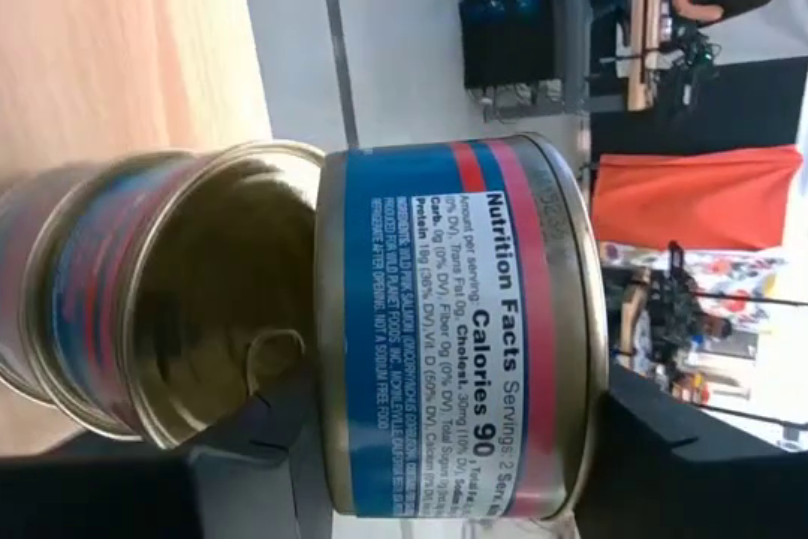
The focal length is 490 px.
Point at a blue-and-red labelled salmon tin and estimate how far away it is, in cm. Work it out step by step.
Pixel: (461, 316)
Opposite edges: (319, 335), (605, 323)
Size in pixels = sqrt((605 - 319)**2 + (335 - 323)**2) = 286 px
True size ~ 4.4 cm
Depth = focal length * true size / size in pixels = 490 * 4.4 / 286 = 7.5 cm
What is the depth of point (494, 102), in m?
2.752
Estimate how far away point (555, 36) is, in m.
2.323
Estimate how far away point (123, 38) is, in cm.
20.5
